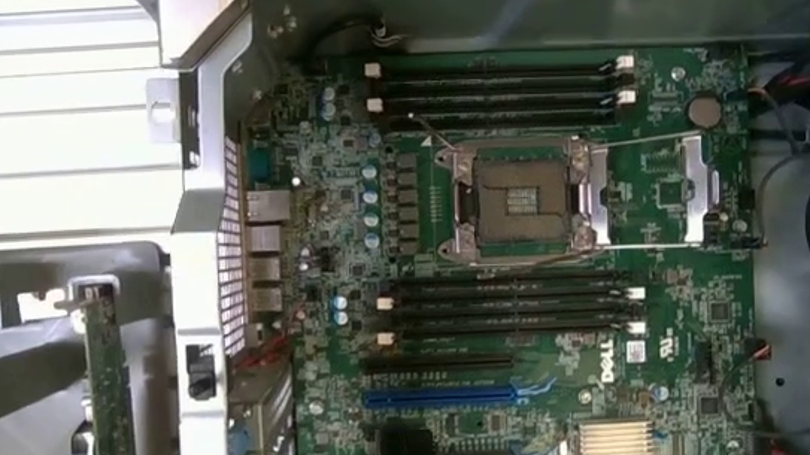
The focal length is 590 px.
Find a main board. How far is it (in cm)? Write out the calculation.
Position in the image: (515, 251)
Edge pixels: (257, 307), (752, 293)
Span in pixels = sqrt((752 - 257)**2 + (307 - 293)**2) = 495 px
True span ~ 30.0 cm
Distance = focal length * true span / span in pixels = 590 * 30.0 / 495 = 35.8 cm
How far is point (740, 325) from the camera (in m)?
0.356
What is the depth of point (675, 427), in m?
0.358
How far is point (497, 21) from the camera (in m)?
0.319
